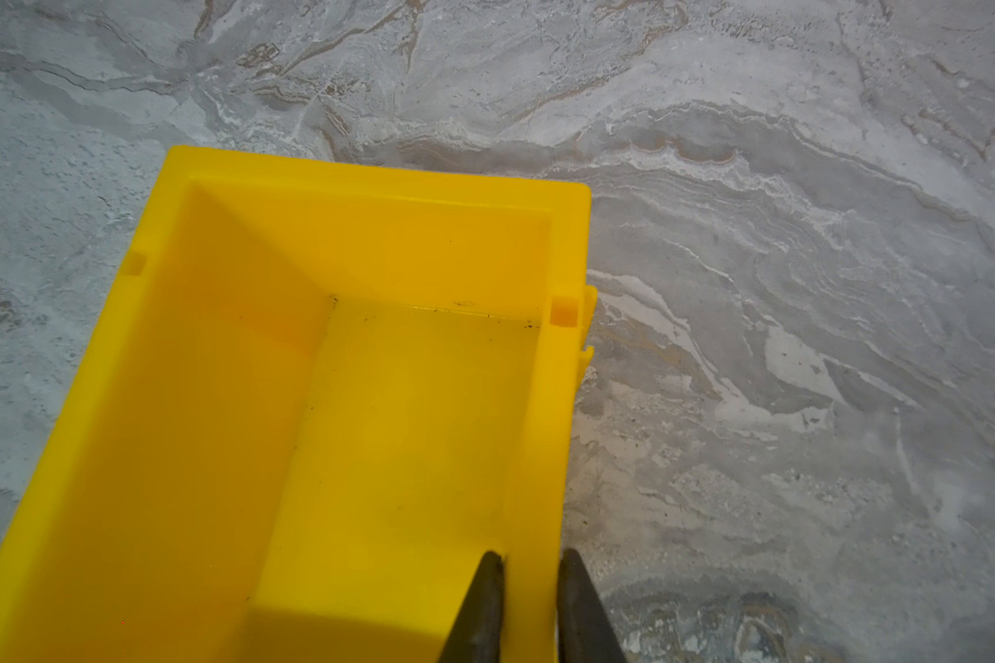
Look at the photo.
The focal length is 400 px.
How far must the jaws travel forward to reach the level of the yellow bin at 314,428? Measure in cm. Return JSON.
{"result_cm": 7.1}
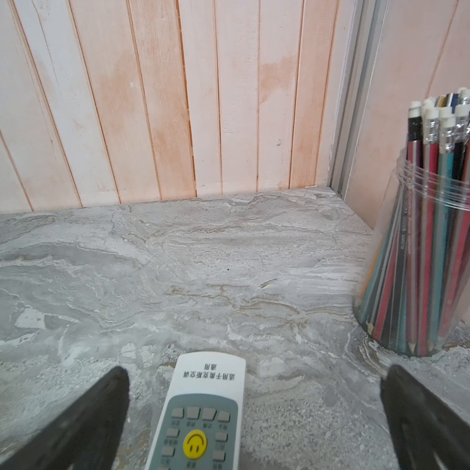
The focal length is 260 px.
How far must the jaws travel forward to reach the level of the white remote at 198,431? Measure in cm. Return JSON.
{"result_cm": 3.4}
